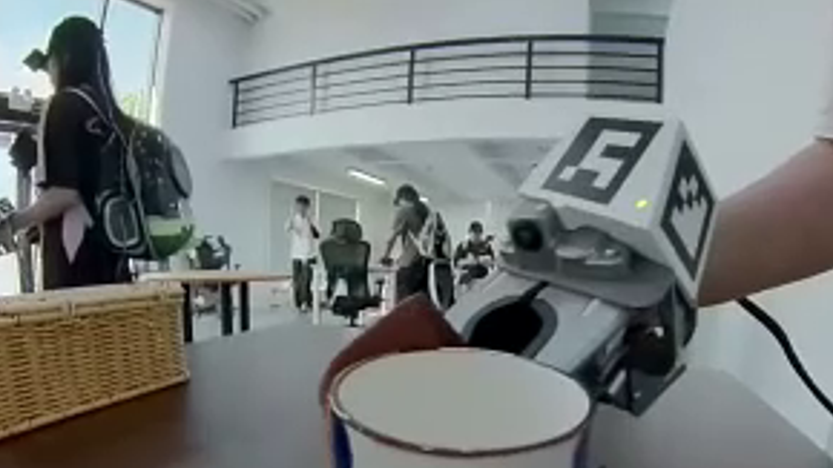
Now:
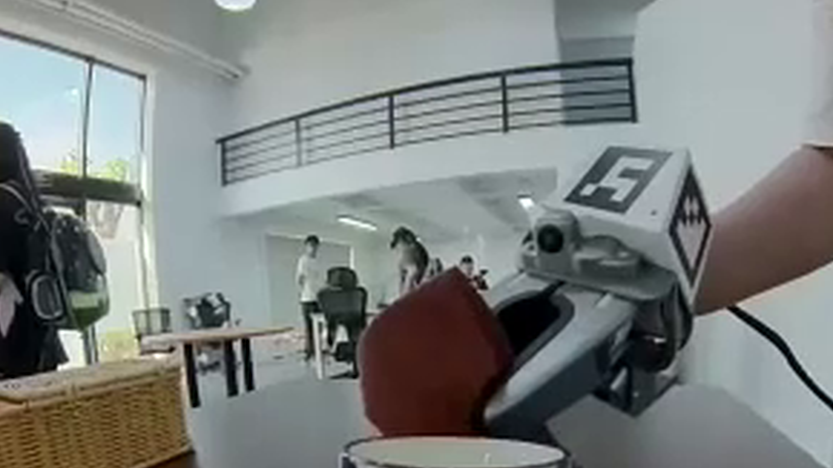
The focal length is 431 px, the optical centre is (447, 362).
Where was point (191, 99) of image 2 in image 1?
[207, 36]
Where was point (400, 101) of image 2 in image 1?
[422, 57]
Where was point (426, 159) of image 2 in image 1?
[443, 118]
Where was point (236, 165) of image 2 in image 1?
[248, 107]
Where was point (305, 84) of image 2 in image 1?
[327, 31]
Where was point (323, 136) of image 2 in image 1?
[339, 85]
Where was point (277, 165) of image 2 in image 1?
[289, 110]
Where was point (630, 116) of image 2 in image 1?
[655, 96]
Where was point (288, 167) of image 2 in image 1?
[301, 114]
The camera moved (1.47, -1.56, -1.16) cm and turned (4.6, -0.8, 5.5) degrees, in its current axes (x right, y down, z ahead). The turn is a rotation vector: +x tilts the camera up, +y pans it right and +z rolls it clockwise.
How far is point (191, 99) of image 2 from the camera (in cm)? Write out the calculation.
Match in image 1: (207, 36)
Lens distortion: too large to triangulate
Estimated depth ≈ 509.7 cm
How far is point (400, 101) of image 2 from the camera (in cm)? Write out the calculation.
Match in image 1: (422, 57)
Lens distortion: too large to triangulate
Estimated depth ≈ 495.7 cm
